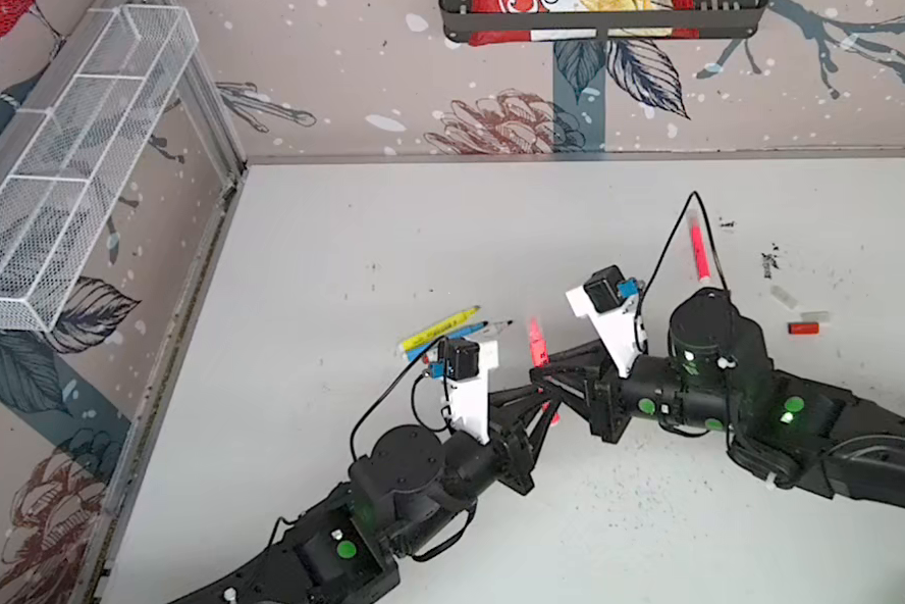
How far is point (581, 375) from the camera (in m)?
0.67
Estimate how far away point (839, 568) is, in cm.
83.9
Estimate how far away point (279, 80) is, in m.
1.16
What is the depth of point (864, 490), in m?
0.54
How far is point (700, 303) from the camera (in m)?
0.61
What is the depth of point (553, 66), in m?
1.16
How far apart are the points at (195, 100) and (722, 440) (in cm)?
92.3
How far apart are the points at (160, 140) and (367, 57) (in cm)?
32.1
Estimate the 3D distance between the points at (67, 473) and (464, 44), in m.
0.69
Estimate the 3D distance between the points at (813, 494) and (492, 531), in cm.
40.5
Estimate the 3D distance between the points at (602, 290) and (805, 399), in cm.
18.5
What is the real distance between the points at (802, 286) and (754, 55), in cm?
35.9
